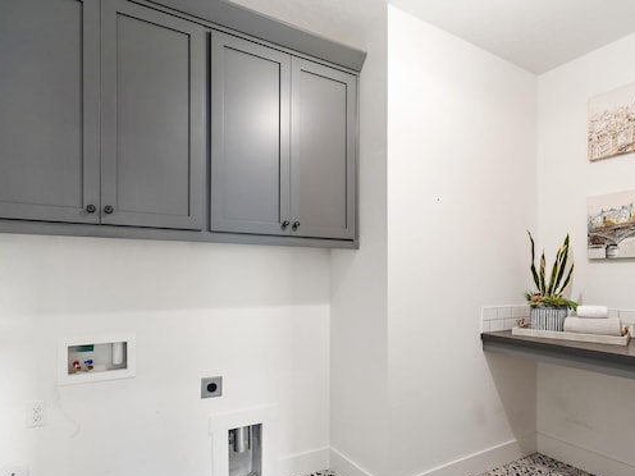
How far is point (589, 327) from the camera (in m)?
1.961
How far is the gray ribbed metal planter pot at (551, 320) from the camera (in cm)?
214.1
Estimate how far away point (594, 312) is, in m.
2.016
